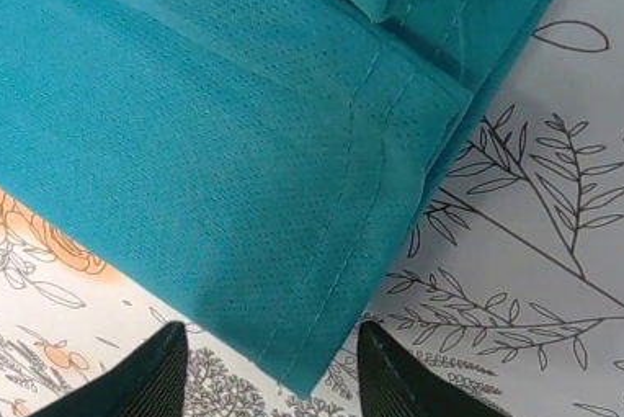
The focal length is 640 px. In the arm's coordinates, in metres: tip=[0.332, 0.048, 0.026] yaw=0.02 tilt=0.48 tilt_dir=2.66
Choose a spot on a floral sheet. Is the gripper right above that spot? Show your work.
Floral sheet: pixel (597, 273)
Spot straight below the gripper: (270, 335)
Error right in the image ≈ 0.062 m
Error up in the image ≈ 0.028 m
Image right, in the arm's axes = (cos(yaw), sin(yaw)) = (cos(0.02), sin(0.02)) = (1.000, 0.020)
Image up, in the arm's axes = (-sin(yaw), cos(yaw)) = (-0.020, 1.000)
Move = error right × image right + error up × image up = 0.062 × (1.000, 0.020) + 0.028 × (-0.020, 1.000) = (0.061, 0.029) m
Goal = tip + move = (0.332, 0.048) + (0.061, 0.029) = (0.393, 0.077) m
Length of the move = √(0.061² + 0.029²) = 0.068 m
Lined up (within 0.02 m)? 0.068 ≥ 0.02, so no
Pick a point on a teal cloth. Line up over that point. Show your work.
Teal cloth: pixel (97, 28)
Spot straight below the gripper: (270, 335)
Error right in the image ≈ -0.042 m
Error up in the image ≈ 0.063 m
Image right, in the arm's axes = (cos(yaw), sin(yaw)) = (cos(0.02), sin(0.02)) = (1.000, 0.020)
Image up, in the arm's axes = (-sin(yaw), cos(yaw)) = (-0.020, 1.000)
Move = error right × image right + error up × image up = -0.042 × (1.000, 0.020) + 0.063 × (-0.020, 1.000) = (-0.043, 0.062) m
Goal = tip + move = (0.332, 0.048) + (-0.043, 0.062) = (0.289, 0.110) m
Length of the move = √((-0.043)² + 0.062²) = 0.075 m
Lined up before moving (within 0.02 m)? 0.075 ≥ 0.02, so no
